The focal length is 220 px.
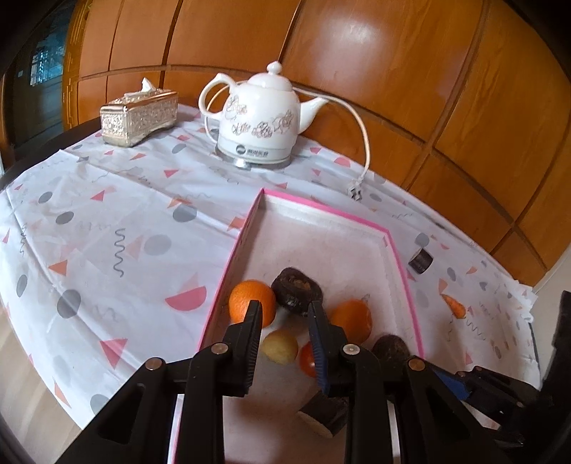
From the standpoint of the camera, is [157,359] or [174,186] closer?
[157,359]

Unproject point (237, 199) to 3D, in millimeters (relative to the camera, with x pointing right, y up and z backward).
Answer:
(-61, 65, -282)

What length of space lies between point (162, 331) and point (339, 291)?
17.3 centimetres

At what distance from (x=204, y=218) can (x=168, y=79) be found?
0.574 m

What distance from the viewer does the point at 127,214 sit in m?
0.217

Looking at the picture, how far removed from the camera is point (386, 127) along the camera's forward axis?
15.45 inches

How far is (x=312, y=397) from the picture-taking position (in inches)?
5.02

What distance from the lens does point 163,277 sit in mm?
179

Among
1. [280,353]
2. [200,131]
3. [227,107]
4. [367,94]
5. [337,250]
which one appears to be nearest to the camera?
[280,353]

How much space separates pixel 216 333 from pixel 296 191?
0.242m

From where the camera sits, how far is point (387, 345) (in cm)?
16.2

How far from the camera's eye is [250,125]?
310 millimetres

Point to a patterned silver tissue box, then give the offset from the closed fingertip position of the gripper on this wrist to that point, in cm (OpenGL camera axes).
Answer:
(137, 117), offset (-29.2, 29.8, -17.8)

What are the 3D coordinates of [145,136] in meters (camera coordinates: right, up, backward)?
(-0.299, 0.244, -0.362)

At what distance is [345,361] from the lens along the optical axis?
0.235 feet

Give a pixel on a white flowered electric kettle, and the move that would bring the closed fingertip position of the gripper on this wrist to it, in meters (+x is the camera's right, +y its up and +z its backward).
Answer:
(258,121), offset (-0.038, 0.238, -0.175)

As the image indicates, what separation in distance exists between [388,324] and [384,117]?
42.5 cm

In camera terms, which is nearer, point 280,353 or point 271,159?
point 280,353

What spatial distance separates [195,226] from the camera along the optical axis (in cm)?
23.3
